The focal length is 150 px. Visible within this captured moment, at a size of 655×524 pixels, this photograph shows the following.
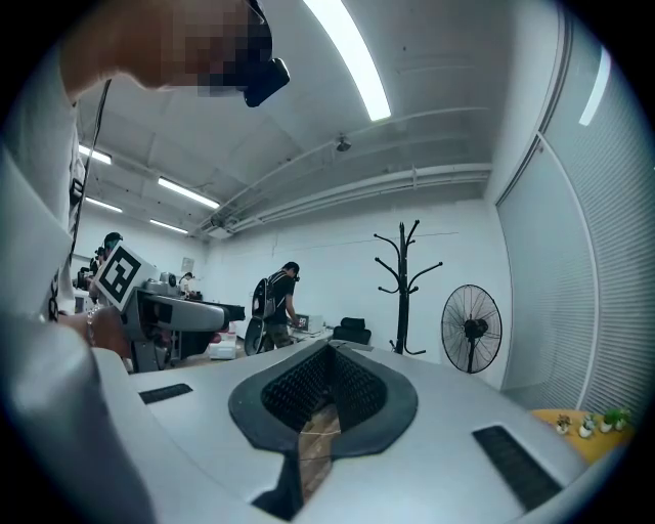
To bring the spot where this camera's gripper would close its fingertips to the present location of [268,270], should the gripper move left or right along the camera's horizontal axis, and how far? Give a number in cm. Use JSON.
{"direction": "left", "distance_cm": 133.2}

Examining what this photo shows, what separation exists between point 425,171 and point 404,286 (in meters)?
1.59

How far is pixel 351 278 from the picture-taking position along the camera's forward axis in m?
2.27

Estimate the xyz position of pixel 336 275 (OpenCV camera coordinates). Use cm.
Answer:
(8.9, 22.5, 240.0)

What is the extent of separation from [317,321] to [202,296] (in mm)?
5506

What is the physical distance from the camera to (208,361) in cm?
192.6

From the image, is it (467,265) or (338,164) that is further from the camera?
(338,164)

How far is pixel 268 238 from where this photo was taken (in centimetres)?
346.7

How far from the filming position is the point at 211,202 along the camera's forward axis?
2.41 meters

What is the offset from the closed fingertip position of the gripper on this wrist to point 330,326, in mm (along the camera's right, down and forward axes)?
(0, 935, 2112)

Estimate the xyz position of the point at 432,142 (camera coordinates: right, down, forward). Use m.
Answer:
(1.536, -1.794, 1.730)

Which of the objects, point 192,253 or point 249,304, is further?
point 192,253

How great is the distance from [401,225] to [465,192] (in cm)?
195.5

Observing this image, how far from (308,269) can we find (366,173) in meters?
1.90

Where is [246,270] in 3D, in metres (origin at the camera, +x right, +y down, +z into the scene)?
(-2.140, 0.233, 3.622)

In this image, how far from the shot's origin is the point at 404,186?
1.79 meters

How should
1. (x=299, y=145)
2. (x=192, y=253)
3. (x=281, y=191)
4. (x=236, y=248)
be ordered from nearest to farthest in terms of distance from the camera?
1. (x=299, y=145)
2. (x=281, y=191)
3. (x=236, y=248)
4. (x=192, y=253)

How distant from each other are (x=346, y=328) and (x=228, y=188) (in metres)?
3.96

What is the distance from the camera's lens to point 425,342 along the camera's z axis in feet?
5.24

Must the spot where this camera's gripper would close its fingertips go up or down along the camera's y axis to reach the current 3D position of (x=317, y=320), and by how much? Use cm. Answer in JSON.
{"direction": "down", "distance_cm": 79.5}

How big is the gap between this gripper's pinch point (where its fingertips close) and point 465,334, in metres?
1.66

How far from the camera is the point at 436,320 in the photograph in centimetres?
160.1

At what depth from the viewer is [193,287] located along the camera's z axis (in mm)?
4796

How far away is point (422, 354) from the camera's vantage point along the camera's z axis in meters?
1.57

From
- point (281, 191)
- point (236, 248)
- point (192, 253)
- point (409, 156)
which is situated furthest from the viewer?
point (192, 253)

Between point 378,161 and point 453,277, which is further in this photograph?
point 378,161

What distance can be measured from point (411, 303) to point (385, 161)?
7.214ft
